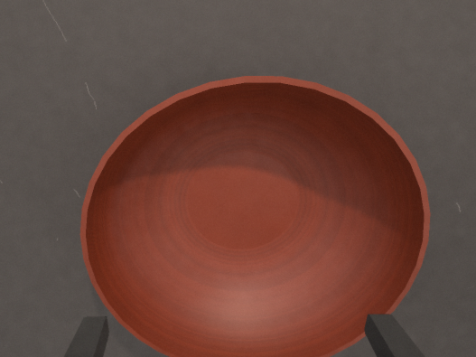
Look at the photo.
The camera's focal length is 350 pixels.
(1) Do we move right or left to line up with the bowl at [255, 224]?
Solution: Right
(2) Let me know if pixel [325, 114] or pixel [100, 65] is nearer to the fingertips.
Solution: Pixel [325, 114]
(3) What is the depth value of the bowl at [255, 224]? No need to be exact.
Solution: 0.25 meters
